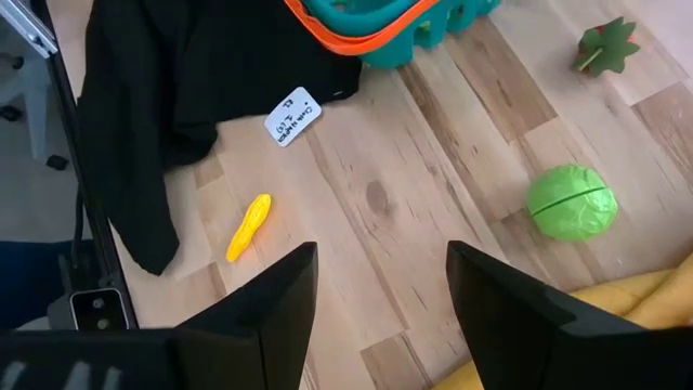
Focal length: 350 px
Query: What is the lateral distance, with direction, from the gripper tips to the white tag?
Result: Left: 6.6 cm.
Query: What is the projected distance from the fingertips to the green ball along the approach direction?
Result: 10.8 cm.
Query: Along the line the hand is pointing, how far ahead of the fingertips does the white tag lie?
Result: 22.5 cm.
Query: Up or down, in the image from the gripper's camera, to point the fingers at the white tag?
Result: Up.
